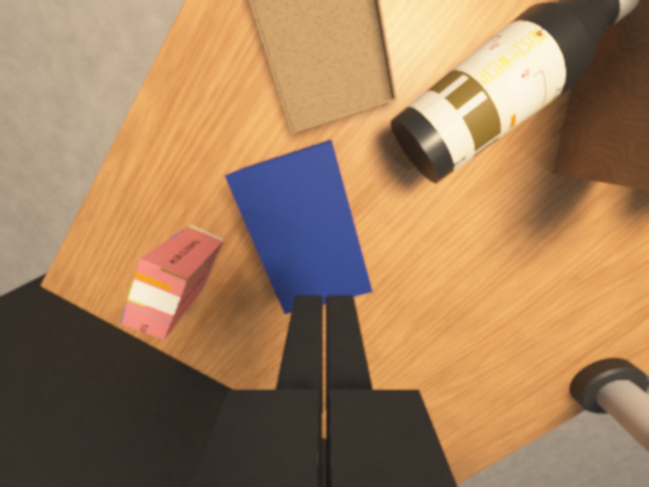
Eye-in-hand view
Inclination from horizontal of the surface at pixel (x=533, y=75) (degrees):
0
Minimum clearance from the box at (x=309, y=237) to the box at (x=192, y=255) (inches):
2
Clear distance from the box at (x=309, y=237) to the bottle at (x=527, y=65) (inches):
2
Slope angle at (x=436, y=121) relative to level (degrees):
28
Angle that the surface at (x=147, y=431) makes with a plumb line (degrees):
0
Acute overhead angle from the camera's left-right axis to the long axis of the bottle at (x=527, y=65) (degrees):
39
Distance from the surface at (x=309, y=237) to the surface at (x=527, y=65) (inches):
8
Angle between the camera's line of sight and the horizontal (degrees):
68
